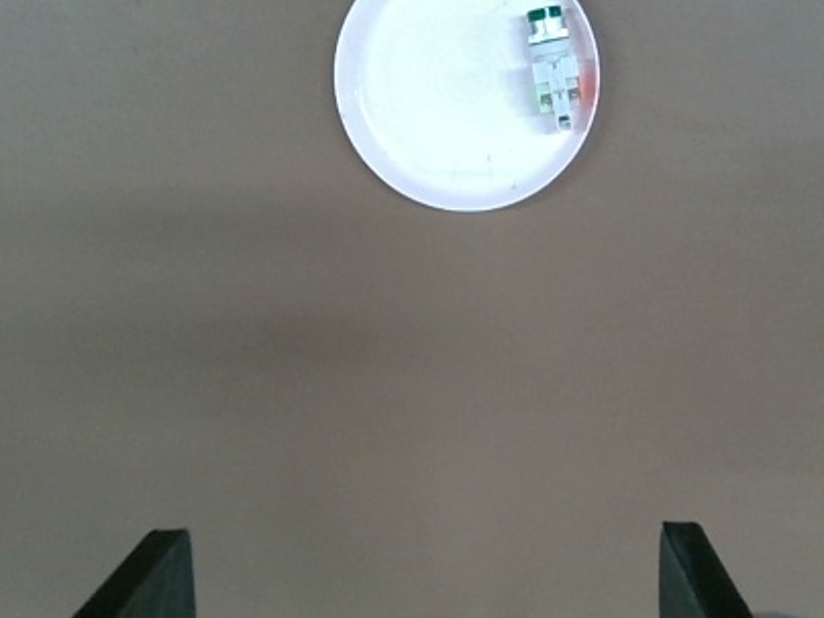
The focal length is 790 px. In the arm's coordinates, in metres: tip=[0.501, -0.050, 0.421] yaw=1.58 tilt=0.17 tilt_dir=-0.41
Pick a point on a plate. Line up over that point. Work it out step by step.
Plate: at (441, 117)
Going straight down, the gripper lands at: (507, 189)
Gap right in the image ≈ -0.048 m
Gap up in the image ≈ 0.052 m
Image right, in the arm's axes = (cos(yaw), sin(yaw)) = (cos(1.58), sin(1.58)) = (-0.009, 1.000)
Image up, in the arm's axes = (-sin(yaw), cos(yaw)) = (-1.000, -0.009)
Move = gap right × image right + gap up × image up = -0.048 × (-0.009, 1.000) + 0.052 × (-1.000, -0.009) = (-0.052, -0.048) m
Target = tip + move = (0.501, -0.050) + (-0.052, -0.048) = (0.449, -0.098) m
Length of the move = √((-0.052)² + (-0.048)²) = 0.071 m
Lined up to begin with (within 0.02 m)? 0.071 ≥ 0.02, so no
